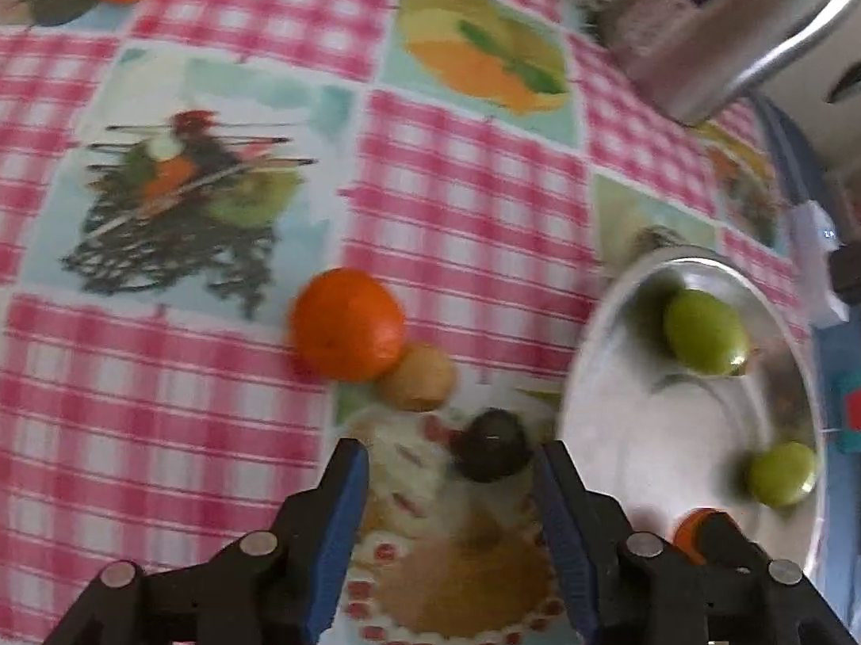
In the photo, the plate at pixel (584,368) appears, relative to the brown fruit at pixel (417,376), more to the right.
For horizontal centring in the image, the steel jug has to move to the left.
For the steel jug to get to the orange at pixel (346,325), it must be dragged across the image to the left.
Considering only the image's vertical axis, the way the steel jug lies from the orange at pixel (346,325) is up.
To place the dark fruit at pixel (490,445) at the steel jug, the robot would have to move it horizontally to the right in the image.
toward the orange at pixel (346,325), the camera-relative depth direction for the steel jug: closer
